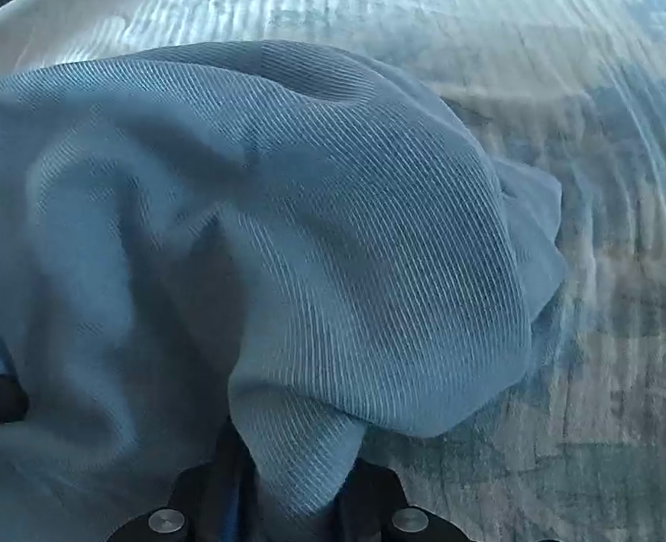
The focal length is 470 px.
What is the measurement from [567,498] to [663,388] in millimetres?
44

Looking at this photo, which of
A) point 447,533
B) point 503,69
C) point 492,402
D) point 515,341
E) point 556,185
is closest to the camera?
point 447,533

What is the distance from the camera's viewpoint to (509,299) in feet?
0.295

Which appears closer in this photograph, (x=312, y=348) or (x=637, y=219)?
(x=312, y=348)

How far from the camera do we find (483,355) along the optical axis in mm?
91

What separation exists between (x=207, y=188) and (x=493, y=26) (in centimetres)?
15.8

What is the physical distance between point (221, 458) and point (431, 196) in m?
0.067

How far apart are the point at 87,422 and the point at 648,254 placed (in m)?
0.175

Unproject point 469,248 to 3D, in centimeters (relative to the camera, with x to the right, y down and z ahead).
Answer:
(2.6, -0.5, 8.9)

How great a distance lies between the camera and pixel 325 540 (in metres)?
0.083

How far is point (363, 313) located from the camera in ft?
0.291

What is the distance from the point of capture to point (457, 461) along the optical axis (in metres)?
0.117

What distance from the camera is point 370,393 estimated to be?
0.279 feet

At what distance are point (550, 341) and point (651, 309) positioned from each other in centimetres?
3.7

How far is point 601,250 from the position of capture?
0.437 ft

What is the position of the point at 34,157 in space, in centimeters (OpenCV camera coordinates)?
(-8.0, -3.3, 10.8)

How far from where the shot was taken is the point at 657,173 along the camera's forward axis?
5.49 inches

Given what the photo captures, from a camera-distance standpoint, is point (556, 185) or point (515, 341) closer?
point (515, 341)

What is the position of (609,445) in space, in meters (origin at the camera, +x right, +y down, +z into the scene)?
(0.079, 0.047, 0.110)

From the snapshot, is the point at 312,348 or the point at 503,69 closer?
the point at 312,348

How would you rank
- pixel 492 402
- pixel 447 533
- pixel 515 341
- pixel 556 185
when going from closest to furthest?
pixel 447 533 → pixel 515 341 → pixel 492 402 → pixel 556 185

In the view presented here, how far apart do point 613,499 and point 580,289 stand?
6.3 centimetres

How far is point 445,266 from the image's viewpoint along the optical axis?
3.49 inches
